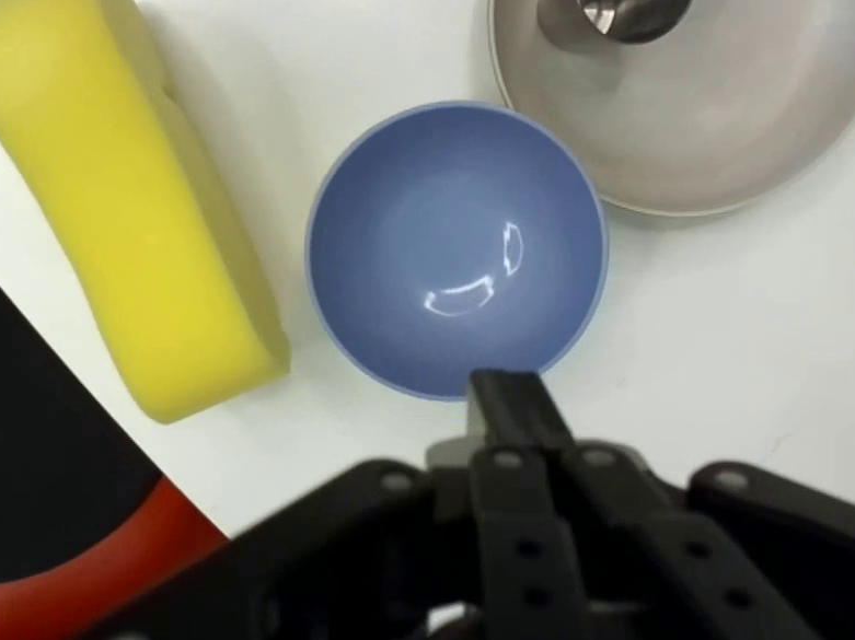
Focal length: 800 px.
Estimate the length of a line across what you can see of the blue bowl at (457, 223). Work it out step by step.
Physical span ≈ 15.2 cm
Opposite edges: (312, 296), (598, 198)
Span in pixels = √((598 − 312)² + (296 − 198)²) = 302 px
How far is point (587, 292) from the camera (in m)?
0.410
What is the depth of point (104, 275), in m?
0.372
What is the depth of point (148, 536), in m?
0.867
